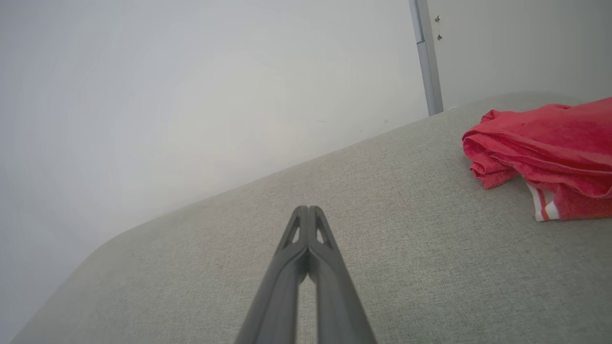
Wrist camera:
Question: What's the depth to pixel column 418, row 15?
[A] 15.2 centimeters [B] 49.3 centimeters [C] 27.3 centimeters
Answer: [B] 49.3 centimeters

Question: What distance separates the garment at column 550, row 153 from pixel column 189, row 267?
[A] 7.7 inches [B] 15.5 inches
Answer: [B] 15.5 inches

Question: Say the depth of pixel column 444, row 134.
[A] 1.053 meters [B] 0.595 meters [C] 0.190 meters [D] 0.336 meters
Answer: [D] 0.336 meters

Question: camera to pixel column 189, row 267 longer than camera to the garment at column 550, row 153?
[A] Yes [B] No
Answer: [A] Yes

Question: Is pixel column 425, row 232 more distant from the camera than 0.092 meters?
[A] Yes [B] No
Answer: [A] Yes

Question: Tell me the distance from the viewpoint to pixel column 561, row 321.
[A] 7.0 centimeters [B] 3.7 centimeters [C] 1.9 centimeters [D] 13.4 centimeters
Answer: [D] 13.4 centimeters

